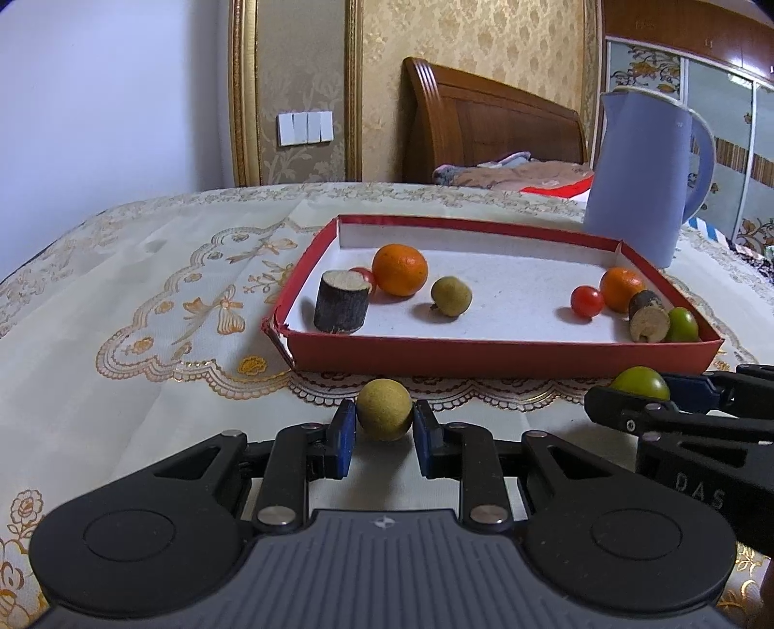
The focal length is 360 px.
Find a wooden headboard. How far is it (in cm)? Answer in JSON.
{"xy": [489, 131], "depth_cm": 134.3}
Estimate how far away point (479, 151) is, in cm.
132.2
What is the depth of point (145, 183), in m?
0.723
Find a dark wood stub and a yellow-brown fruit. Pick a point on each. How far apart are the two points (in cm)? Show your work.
Dark wood stub: at (341, 303), depth ≈ 22.7 cm
Yellow-brown fruit: at (451, 296), depth ≈ 24.8 cm
Gap across the image ≈ 7.4 cm
Depth gap = 24.8 − 22.7 = 2.1 cm
Total distance = √(gap across the image² + depth gap²) = √(7.4² + 2.1²) = 7.7 cm
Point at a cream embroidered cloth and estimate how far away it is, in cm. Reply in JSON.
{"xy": [145, 300], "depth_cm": 27.6}
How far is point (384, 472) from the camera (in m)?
0.155
